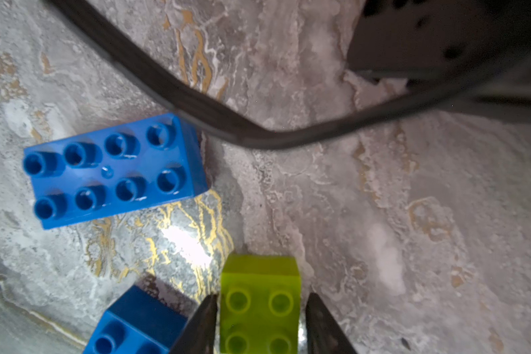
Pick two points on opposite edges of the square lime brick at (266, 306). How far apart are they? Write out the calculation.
Physical size: about 2.9 cm
Opposite edges: (221, 304), (299, 308)
Apparent size = sqrt((299 - 221)^2 + (308 - 304)^2) = 78 px
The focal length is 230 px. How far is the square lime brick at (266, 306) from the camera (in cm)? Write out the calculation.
Depth = focal length * physical size / apparent size = 230 * 2.9 / 78 = 8.6 cm
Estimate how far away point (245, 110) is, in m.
0.10
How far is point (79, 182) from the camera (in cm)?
8.8
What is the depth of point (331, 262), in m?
0.11
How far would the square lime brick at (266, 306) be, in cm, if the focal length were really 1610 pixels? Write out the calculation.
Depth = focal length * physical size / apparent size = 1610 * 2.9 / 78 = 59.9 cm
